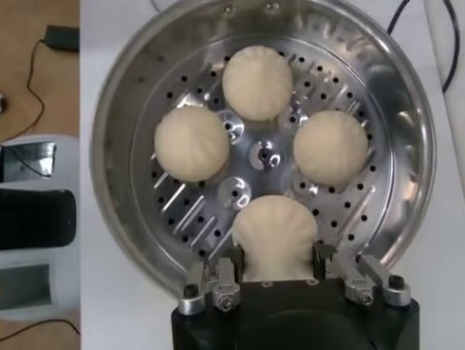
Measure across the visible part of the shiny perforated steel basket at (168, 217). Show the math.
Physical size ~ 30.2 cm
Opposite edges: (91, 156), (430, 116)
Size in pixels = sqrt((430 - 91)**2 + (156 - 116)**2) = 341 px
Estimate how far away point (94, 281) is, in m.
0.451
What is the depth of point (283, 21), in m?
0.335
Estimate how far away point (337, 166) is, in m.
0.300
